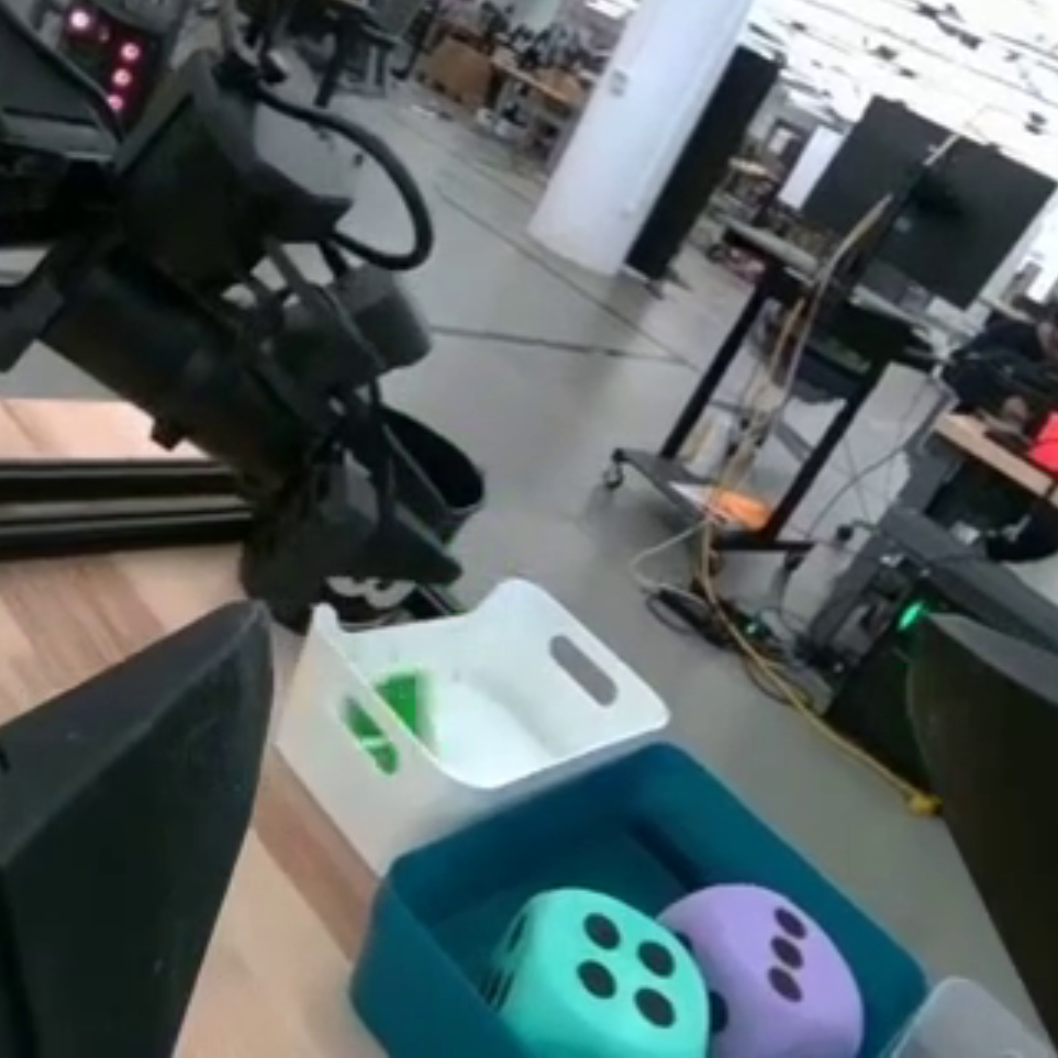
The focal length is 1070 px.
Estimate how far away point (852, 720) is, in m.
3.003
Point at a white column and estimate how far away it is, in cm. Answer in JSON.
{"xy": [674, 51], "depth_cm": 545.6}
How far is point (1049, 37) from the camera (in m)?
5.175
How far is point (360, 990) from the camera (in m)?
0.451
